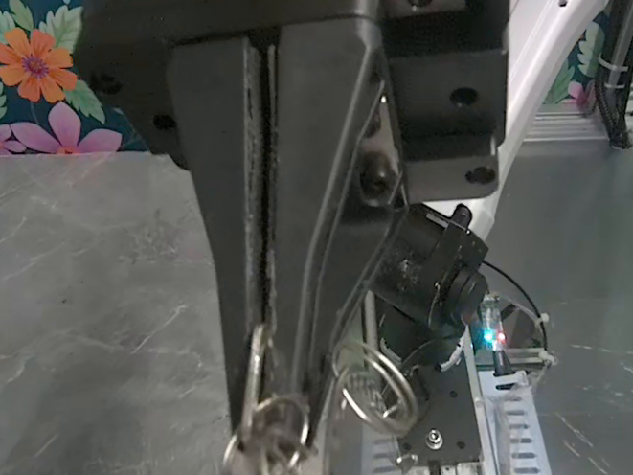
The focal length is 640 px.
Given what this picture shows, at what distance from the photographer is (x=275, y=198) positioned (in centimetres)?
12.8

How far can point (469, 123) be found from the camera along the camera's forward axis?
0.540ft

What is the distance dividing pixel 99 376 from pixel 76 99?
1.161 feet

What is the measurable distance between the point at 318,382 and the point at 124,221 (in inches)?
21.66

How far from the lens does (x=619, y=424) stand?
48.1cm

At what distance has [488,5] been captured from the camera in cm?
14.2

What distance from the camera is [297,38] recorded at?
0.430 ft

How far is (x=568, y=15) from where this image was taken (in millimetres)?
407

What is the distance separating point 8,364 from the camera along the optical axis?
21.43 inches

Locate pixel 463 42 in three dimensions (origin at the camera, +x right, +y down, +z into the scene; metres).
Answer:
(0.034, -0.043, 0.149)

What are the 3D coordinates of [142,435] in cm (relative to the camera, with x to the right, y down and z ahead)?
(-13.1, 14.0, 49.8)

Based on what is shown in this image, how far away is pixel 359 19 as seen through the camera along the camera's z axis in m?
0.13

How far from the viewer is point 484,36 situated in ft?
0.48

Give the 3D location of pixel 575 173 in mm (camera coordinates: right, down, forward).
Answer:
(273, -63, 666)

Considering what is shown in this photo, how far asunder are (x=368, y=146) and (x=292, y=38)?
34 millimetres
